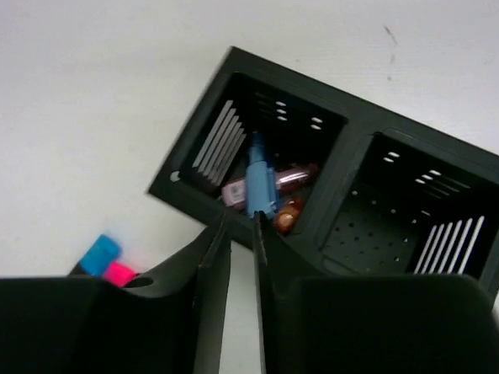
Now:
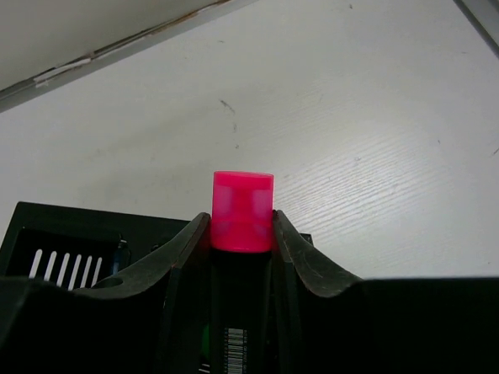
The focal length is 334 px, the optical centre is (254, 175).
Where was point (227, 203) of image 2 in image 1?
moved
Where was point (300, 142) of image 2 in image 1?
[455, 96]
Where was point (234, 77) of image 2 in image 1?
[405, 7]
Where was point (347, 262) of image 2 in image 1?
hidden
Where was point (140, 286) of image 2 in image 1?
on the gripper
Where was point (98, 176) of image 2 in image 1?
hidden
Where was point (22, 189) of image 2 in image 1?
[154, 46]
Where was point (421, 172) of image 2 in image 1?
out of view
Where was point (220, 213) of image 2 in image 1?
moved
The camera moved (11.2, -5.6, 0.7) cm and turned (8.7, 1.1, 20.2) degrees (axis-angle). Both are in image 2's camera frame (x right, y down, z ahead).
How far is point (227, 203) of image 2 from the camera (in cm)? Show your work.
Match in image 1: it moved, so can't triangulate
Estimated depth ≈ 13.4 cm
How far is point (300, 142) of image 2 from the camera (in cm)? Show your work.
Match in image 1: (455, 96)
Lens distortion: small
With the camera's turn undone = (455, 96) rotated by (-8.7, -1.1, -20.2) degrees = (410, 88)
Parallax in x = 410 − 300 = 110 px
Pixels from centre = 410 − 254 = 156 px
Depth = (focal length × move right − pixels from centre × move ahead) / parallax = (334 × 11.2 − 156 × 0.7) / 110 = (3740.8 − 109.2) / 110 = 3631.6 / 110 = 33.0 cm
